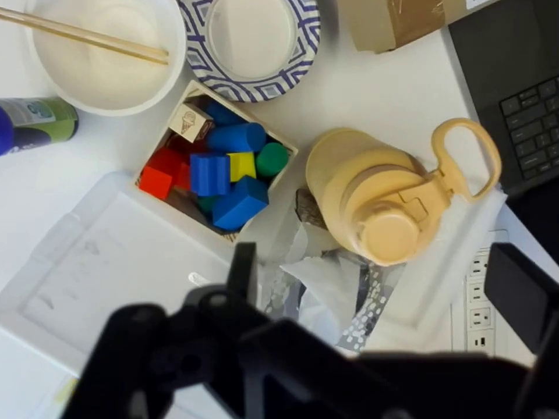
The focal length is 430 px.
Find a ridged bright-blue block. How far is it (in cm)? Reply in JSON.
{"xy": [209, 164], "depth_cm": 44.5}
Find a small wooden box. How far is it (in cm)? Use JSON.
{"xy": [197, 95], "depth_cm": 45.6}
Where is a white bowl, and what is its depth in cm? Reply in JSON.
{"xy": [112, 83], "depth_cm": 47.5}
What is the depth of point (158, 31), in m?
0.47
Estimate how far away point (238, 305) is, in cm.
11.4
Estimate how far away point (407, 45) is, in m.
0.50
